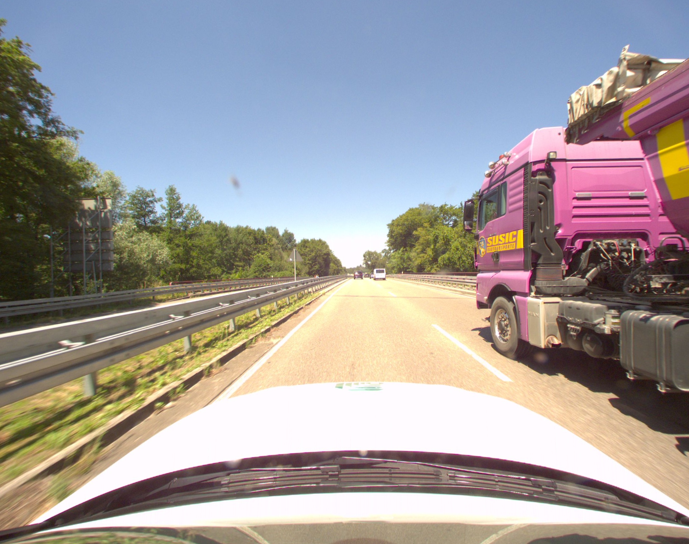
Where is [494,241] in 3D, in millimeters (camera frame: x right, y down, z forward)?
(2839, -574, 5522)

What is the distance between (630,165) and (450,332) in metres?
4.30

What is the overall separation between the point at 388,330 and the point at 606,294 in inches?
173

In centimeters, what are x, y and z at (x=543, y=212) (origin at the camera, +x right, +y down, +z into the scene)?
(268, -79, 391)

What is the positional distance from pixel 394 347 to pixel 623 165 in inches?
163

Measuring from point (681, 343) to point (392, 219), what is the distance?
218ft

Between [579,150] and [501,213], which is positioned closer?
[579,150]

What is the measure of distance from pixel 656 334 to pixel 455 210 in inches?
2229

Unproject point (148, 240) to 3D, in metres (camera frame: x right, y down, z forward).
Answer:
(-19.36, -3.07, 30.15)

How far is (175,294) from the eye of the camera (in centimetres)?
2265

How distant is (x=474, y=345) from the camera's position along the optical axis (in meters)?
5.63

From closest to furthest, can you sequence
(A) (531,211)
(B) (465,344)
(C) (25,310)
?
1. (A) (531,211)
2. (B) (465,344)
3. (C) (25,310)

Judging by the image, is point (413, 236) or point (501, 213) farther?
point (413, 236)

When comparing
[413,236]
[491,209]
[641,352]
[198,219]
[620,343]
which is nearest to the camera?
[641,352]

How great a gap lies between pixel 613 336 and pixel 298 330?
5.93 meters

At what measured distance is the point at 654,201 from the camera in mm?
3405

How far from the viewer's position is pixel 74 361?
3157 mm

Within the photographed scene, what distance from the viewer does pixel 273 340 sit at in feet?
21.3

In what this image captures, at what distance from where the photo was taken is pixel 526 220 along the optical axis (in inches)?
169

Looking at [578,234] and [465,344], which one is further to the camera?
[465,344]

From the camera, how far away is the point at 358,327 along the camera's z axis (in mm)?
7532

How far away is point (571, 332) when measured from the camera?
3.41 meters

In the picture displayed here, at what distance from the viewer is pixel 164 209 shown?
51505 mm
